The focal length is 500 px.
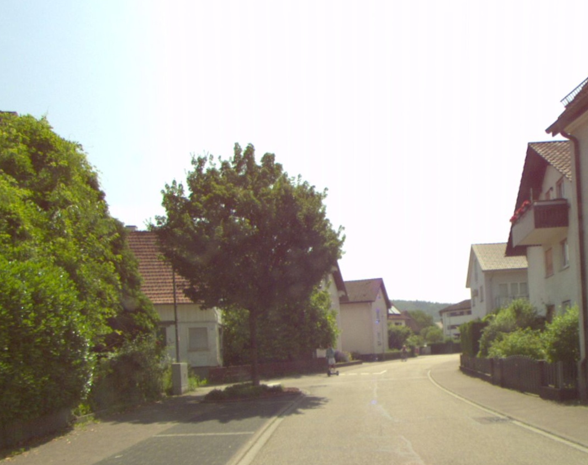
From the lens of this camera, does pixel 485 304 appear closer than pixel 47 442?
No

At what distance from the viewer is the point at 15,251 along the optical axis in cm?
1120

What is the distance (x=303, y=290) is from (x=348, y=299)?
104ft

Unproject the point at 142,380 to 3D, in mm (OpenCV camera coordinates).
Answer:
(-4515, 4513, 15638)

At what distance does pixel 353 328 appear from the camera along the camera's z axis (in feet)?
181

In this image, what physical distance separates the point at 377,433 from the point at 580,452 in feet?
12.3

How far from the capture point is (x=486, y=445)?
7441 mm

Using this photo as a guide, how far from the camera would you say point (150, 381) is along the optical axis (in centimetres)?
1747

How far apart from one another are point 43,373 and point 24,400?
1.69ft

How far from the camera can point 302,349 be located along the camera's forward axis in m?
32.9

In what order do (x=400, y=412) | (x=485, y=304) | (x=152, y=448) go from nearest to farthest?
(x=152, y=448), (x=400, y=412), (x=485, y=304)

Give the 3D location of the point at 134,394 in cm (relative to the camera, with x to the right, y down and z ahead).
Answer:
(-457, 476, 1501)

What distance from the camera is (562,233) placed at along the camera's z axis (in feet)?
69.1

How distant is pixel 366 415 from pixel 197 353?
2023cm

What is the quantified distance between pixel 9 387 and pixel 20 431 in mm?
1800

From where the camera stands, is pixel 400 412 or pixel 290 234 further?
pixel 290 234

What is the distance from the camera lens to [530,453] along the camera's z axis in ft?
22.3

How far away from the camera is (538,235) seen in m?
21.5

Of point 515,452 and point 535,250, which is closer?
point 515,452

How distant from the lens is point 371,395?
16.5 m

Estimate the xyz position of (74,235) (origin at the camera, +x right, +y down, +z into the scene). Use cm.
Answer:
(-518, 22, 1359)

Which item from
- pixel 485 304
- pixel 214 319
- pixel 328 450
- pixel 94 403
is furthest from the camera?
pixel 485 304

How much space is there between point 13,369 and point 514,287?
37813mm
